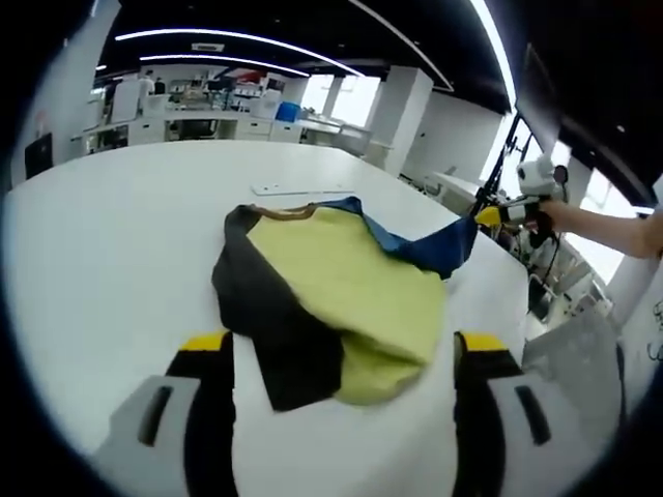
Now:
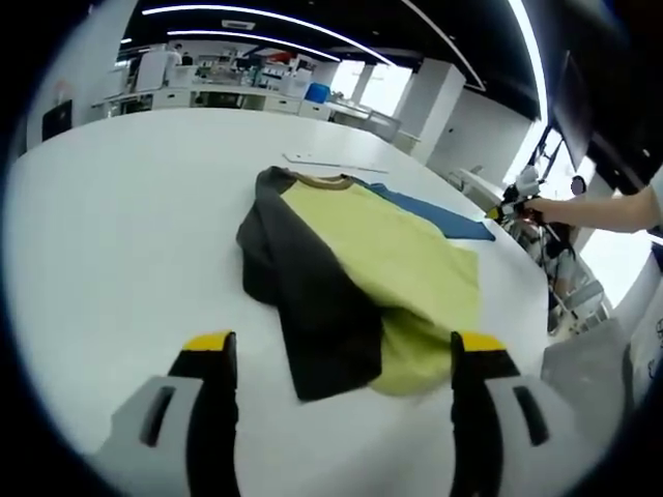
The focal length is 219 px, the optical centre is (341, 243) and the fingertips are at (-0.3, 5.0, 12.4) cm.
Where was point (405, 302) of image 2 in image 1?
[354, 325]
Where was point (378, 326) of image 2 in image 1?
[338, 345]
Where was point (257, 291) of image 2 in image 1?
[232, 324]
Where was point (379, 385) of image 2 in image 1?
[342, 397]
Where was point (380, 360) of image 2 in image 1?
[340, 375]
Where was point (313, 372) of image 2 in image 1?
[286, 386]
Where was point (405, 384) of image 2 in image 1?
[364, 396]
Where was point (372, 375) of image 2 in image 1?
[334, 388]
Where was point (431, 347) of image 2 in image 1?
[388, 362]
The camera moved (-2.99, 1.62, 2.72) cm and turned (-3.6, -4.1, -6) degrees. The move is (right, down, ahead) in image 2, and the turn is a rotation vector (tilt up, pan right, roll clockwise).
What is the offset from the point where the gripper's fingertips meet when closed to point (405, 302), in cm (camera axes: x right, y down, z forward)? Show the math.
Match in image 1: (354, 325)
Lens distortion: too large to triangulate
Estimated depth ≈ 15.1 cm
Right of the camera ≈ 4.7 cm
Down from the camera ≈ 4.3 cm
Offset = (right, down, depth) - fingertips = (4.7, 4.3, 15.1) - (-0.3, 5.0, 12.4) = (5.0, -0.7, 2.7) cm
Is that point where the fingertips would close? no
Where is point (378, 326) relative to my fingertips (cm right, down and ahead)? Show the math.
Match in image 1: (338, 345)
Lens distortion: too large to triangulate
Estimated depth ≈ 17.3 cm
Right of the camera ≈ 3.2 cm
Down from the camera ≈ 7.0 cm
Offset = (right, down, depth) - fingertips = (3.2, 7.0, 17.3) - (-0.3, 5.0, 12.4) = (3.5, 2.0, 4.9) cm
Is that point where the fingertips would close? no
